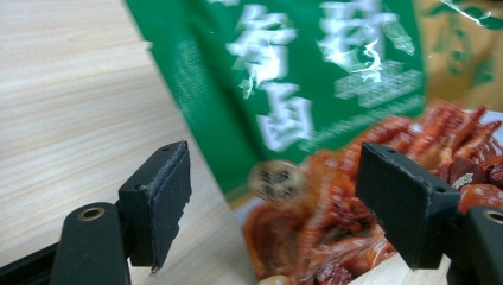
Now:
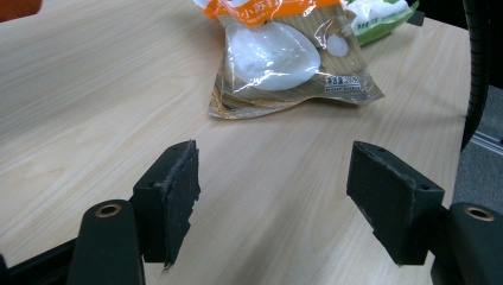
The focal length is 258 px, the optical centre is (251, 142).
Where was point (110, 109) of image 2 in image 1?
hidden
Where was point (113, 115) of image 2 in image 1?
hidden
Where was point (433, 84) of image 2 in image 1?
out of view
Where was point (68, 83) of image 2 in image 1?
[134, 116]
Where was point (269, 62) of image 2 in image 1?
hidden
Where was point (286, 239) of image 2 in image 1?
out of view
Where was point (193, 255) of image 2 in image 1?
out of view
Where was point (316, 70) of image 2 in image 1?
hidden
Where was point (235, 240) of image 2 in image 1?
out of view
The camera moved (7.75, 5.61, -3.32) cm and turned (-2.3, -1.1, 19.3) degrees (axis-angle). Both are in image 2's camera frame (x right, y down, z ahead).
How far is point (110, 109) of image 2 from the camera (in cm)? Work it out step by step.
Same point in image 1: hidden, so can't triangulate
Depth ≈ 21.6 cm
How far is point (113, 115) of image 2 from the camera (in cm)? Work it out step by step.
Same point in image 1: hidden, so can't triangulate
Depth ≈ 21.2 cm
